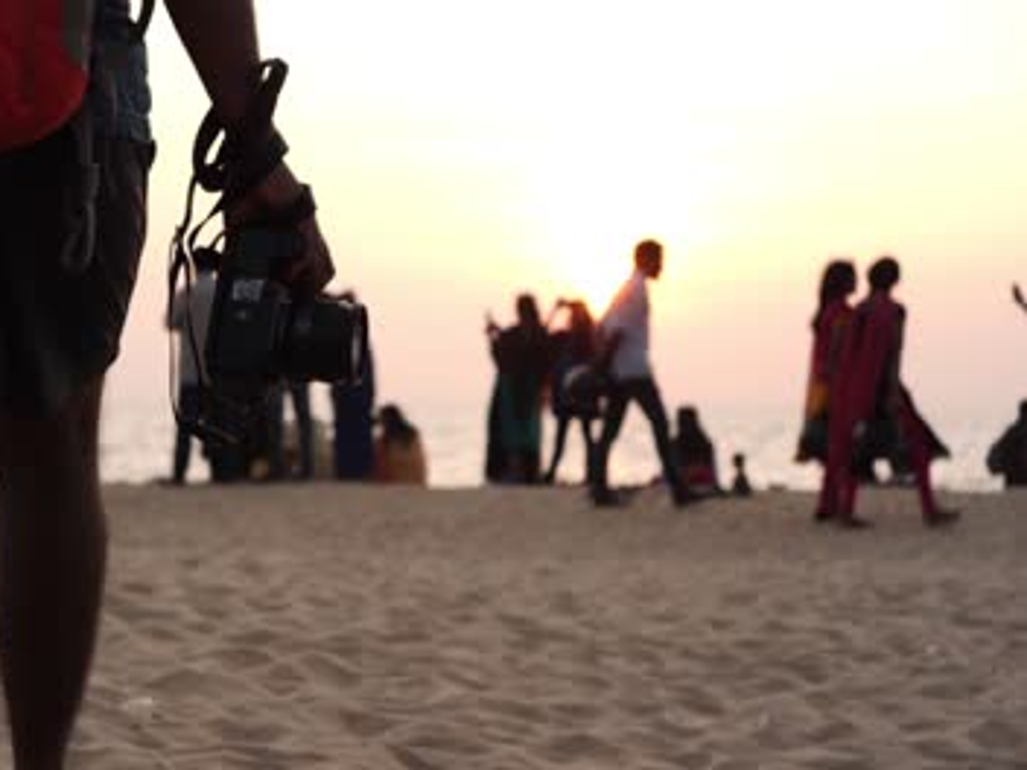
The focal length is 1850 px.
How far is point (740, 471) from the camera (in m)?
13.54
